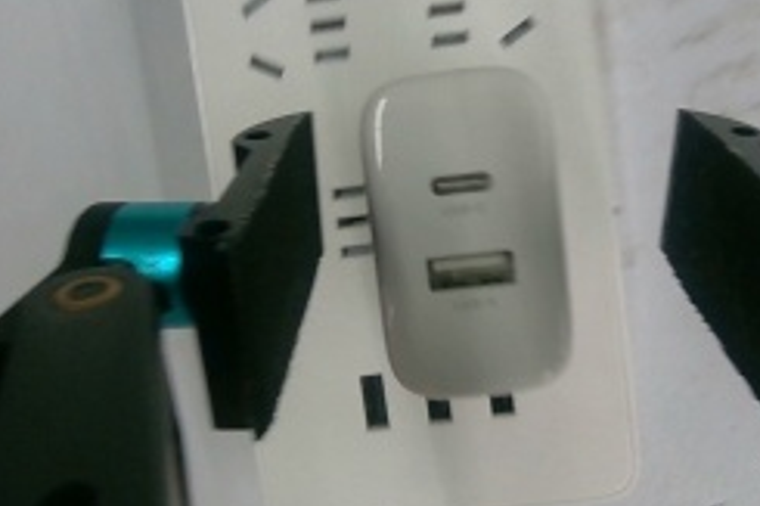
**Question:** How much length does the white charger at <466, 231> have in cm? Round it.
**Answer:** 7

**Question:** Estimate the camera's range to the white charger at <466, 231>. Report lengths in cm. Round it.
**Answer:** 14

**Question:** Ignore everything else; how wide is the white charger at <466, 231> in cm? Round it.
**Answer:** 4

